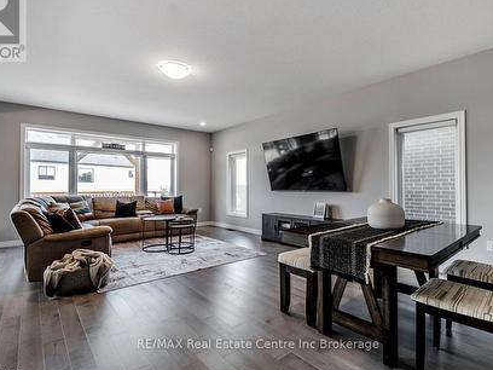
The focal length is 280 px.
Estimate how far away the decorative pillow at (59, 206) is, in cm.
463.7
